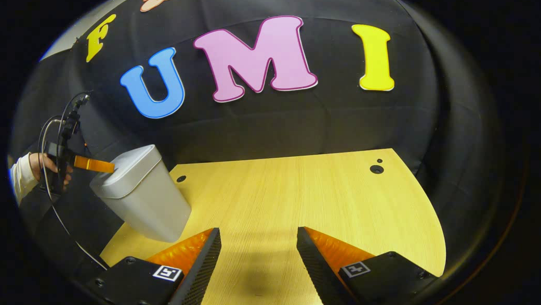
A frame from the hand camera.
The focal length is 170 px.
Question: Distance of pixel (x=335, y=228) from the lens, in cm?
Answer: roughly 37.1 cm

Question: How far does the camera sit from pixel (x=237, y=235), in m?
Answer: roughly 0.399 m

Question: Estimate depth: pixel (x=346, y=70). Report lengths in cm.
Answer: roughly 44.2 cm

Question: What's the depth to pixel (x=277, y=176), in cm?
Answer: roughly 60.6 cm

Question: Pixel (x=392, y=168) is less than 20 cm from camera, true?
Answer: no

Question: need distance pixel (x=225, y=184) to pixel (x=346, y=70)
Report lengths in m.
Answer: roughly 0.640 m

